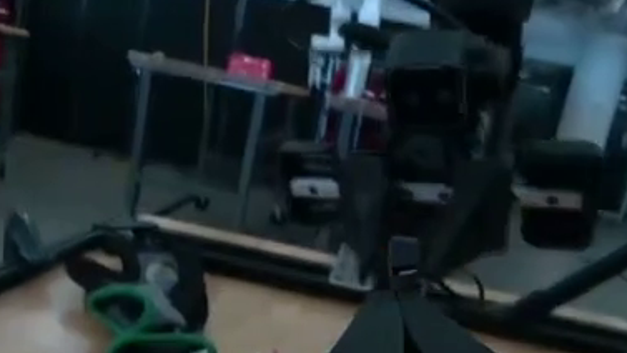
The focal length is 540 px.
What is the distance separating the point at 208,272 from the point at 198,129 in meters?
3.068

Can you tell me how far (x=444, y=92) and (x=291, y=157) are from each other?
104mm

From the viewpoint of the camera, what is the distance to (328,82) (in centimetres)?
275.2

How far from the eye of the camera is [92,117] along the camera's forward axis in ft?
13.468

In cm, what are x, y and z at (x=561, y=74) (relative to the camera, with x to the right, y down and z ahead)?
(196.2, -81.0, 419.3)

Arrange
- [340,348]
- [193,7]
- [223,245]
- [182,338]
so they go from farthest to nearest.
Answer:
[193,7]
[223,245]
[182,338]
[340,348]

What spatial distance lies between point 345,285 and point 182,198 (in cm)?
288.4

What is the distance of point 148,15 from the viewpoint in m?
4.006

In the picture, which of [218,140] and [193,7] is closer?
[218,140]

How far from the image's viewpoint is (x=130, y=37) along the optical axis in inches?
158.42

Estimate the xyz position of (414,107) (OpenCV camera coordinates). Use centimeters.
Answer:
(5.9, -4.0, 31.4)

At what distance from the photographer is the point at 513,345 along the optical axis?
57.9cm

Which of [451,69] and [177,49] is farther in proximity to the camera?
[177,49]

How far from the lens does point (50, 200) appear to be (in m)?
3.203

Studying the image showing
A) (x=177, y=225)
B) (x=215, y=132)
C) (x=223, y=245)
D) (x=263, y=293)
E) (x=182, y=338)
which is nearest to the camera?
(x=182, y=338)

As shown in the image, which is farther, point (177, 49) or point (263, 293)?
point (177, 49)

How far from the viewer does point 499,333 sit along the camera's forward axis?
59.5 cm

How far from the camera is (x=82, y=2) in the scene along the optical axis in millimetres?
4057

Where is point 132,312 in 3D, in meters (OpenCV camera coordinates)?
(-0.149, 0.112, 0.447)

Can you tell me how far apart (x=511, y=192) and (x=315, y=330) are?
0.302 meters

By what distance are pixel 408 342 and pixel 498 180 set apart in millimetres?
223

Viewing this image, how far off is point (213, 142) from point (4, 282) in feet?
10.323

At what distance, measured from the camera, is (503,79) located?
30.5 centimetres
